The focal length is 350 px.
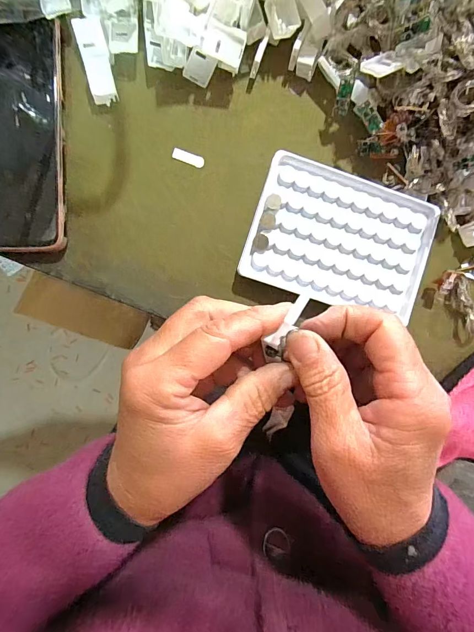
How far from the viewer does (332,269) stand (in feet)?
0.846

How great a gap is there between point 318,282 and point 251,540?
0.233 meters

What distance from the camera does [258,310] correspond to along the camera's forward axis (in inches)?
7.48

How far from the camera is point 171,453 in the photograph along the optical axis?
170 mm

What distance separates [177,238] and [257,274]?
65mm

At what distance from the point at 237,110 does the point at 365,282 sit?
161mm

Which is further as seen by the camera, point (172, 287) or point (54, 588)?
point (172, 287)

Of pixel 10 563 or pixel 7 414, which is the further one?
pixel 7 414

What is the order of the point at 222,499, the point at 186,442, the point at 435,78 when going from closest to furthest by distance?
the point at 186,442, the point at 435,78, the point at 222,499

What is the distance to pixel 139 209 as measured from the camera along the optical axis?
0.835ft

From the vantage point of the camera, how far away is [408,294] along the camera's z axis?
26.0cm

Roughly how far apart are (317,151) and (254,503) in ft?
1.013

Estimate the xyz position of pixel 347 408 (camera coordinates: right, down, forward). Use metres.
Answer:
(0.056, 0.047, 0.177)

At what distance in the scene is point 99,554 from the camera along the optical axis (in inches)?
7.36

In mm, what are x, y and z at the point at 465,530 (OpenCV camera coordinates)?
(127, 119, 194)

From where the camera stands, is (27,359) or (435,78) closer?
(435,78)

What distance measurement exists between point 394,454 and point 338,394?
0.036 metres

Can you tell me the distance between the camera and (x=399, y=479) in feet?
0.532

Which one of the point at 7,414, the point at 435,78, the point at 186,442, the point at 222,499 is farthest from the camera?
the point at 7,414

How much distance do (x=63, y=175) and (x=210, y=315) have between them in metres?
0.150

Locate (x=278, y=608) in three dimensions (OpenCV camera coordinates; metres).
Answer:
(0.026, 0.182, 0.218)

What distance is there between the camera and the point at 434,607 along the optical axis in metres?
0.174

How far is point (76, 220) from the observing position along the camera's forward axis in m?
0.254
